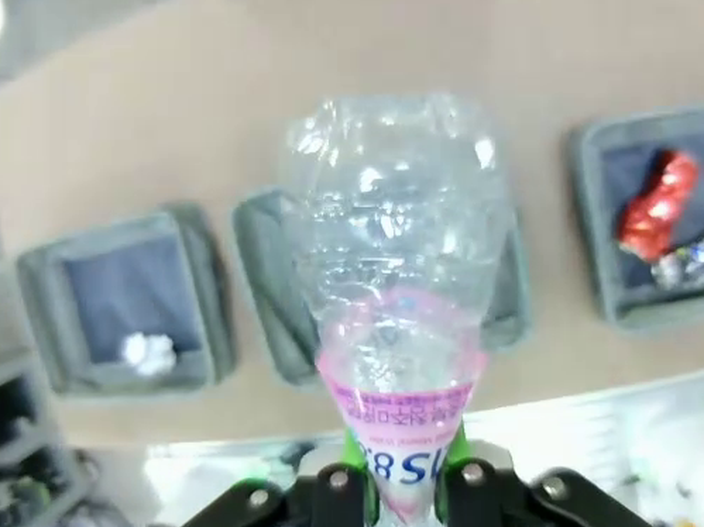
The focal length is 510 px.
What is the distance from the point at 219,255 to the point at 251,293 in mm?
107

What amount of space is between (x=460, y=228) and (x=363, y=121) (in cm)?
3.2

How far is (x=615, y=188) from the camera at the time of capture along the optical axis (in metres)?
0.523

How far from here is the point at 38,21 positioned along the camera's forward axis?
157.0 cm

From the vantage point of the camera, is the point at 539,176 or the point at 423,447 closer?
the point at 423,447

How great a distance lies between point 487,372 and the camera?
0.594 metres

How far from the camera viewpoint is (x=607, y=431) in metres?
0.719

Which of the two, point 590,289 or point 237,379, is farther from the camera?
point 237,379

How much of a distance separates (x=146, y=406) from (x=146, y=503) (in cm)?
144.3

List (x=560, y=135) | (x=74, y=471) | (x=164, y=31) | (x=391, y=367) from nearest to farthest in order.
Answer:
(x=391, y=367) → (x=560, y=135) → (x=164, y=31) → (x=74, y=471)

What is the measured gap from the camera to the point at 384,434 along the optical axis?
10.2 cm

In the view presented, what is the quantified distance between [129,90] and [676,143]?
0.683 metres

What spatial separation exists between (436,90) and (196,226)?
0.319 metres

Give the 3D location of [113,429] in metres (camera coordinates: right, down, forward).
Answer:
(-0.374, 0.252, 0.719)

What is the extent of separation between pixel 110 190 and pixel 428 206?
2.139ft

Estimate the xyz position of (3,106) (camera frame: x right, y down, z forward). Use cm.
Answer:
(-56.0, -25.7, 66.9)

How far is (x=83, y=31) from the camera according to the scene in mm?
1542

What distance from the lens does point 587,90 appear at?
1.700 feet

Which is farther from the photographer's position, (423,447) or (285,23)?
(285,23)

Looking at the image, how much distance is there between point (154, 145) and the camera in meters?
0.627

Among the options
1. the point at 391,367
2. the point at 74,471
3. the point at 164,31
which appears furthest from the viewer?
the point at 74,471

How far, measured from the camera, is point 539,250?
560mm

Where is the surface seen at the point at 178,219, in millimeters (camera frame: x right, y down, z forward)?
(-196, -51, 561)
